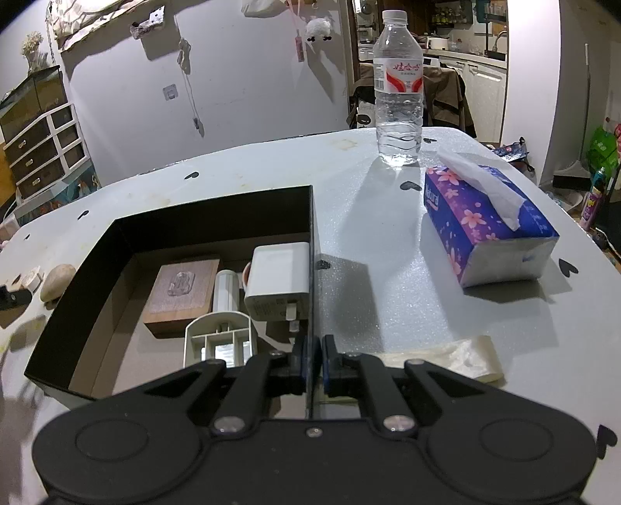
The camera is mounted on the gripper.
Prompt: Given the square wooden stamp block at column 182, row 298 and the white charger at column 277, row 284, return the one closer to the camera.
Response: white charger

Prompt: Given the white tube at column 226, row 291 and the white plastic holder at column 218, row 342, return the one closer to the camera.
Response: white plastic holder

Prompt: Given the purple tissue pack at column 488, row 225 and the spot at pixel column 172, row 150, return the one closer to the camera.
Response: purple tissue pack at column 488, row 225

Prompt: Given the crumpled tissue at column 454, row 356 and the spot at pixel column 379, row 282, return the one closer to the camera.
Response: crumpled tissue at column 454, row 356

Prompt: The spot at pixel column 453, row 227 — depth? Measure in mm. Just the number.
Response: 211

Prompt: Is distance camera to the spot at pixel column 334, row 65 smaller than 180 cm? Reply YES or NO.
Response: YES.

